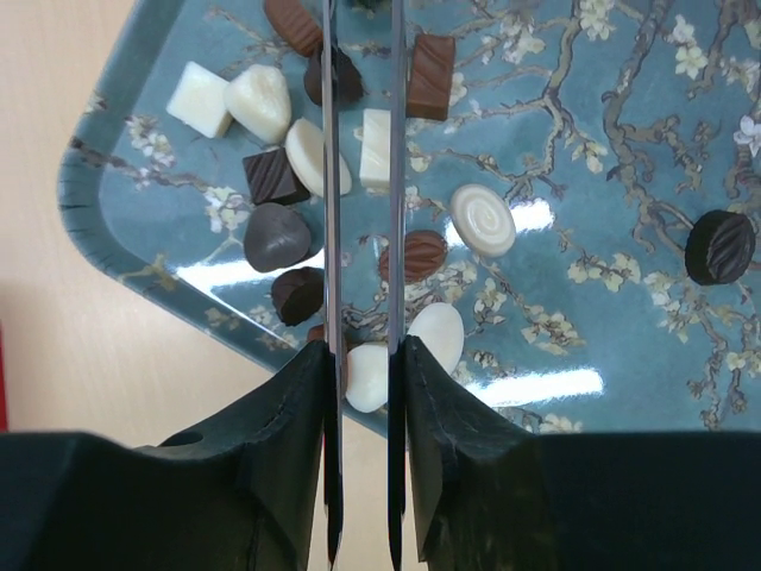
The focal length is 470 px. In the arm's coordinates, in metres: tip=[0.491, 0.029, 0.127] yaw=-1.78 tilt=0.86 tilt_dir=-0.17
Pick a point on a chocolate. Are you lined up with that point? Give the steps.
Chocolate: at (719, 249)
Spot straight below the gripper: (382, 322)
Offset right in the image: about 0.155 m
Offset up in the image: about 0.034 m
Image right, in the arm's axes = (cos(yaw), sin(yaw)) = (cos(-1.78), sin(-1.78)) = (-0.208, -0.978)
Image up, in the arm's axes = (-sin(yaw), cos(yaw)) = (0.978, -0.208)
Move = offset right * image right + offset up * image up = 0.155 * (-0.208, -0.978) + 0.034 * (0.978, -0.208) = (0.001, -0.159) m
Target = tip + move = (0.491, 0.029) + (0.001, -0.159) = (0.492, -0.130) m
Length of the move = sqrt(0.001^2 + (-0.159)^2) = 0.159 m
Lined up (within 0.02 m)? 0.159 >= 0.02, so no
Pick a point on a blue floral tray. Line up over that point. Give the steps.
Blue floral tray: at (598, 110)
Spot straight below the gripper: (382, 322)
Offset right in the image: about 0.105 m
Offset up in the image: about 0.102 m
Image right, in the arm's axes = (cos(yaw), sin(yaw)) = (cos(-1.78), sin(-1.78)) = (-0.208, -0.978)
Image up, in the arm's axes = (-sin(yaw), cos(yaw)) = (0.978, -0.208)
Move = offset right * image right + offset up * image up = 0.105 * (-0.208, -0.978) + 0.102 * (0.978, -0.208) = (0.078, -0.124) m
Target = tip + move = (0.491, 0.029) + (0.078, -0.124) = (0.569, -0.095) m
Length of the move = sqrt(0.078^2 + (-0.124)^2) = 0.146 m
Already lined up (within 0.02 m)? 0.146 >= 0.02, so no
